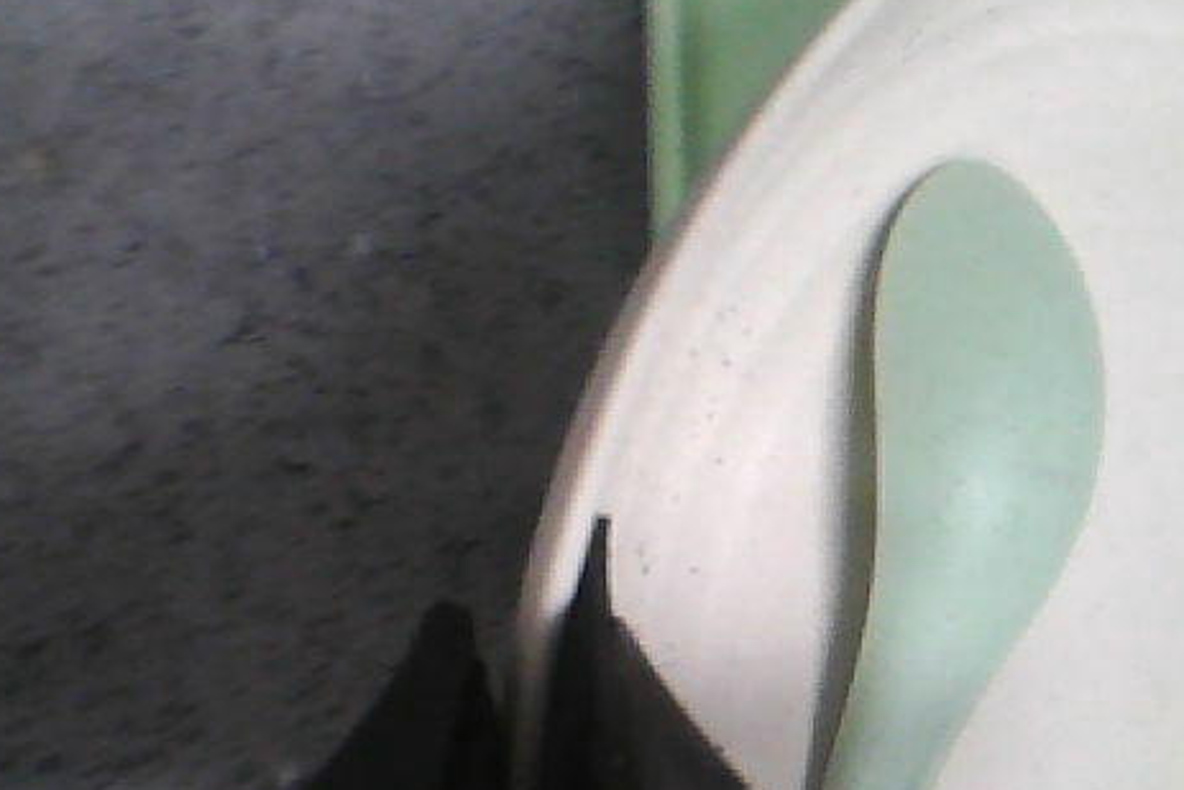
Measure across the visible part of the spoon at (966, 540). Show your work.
Actual size ≈ 8.1 cm
Edge pixels: (938, 774), (1011, 180)
Size in pixels = √((1011 - 938)² + (774 - 180)²) = 598 px
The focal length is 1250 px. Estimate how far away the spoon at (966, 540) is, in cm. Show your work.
Depth = focal length · actual size / size in pixels = 1250 · 8.1 / 598 = 16.9 cm
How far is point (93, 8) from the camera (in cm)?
20.6
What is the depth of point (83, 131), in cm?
20.3
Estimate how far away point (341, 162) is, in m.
0.221
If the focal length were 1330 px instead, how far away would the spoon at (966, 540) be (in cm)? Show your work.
Depth = focal length · actual size / size in pixels = 1330 · 8.1 / 598 = 18.0 cm
